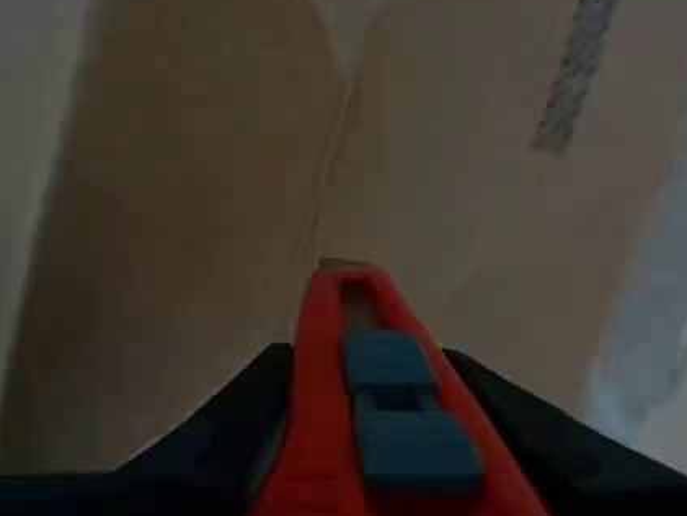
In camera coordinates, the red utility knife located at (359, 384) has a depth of 7.6 cm.
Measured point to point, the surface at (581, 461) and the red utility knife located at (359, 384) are 3.0 cm apart.
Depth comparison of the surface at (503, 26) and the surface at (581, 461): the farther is the surface at (503, 26).
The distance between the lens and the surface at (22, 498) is 3.3 cm.
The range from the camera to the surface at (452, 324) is 21.8 cm.
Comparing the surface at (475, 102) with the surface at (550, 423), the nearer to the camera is the surface at (550, 423).
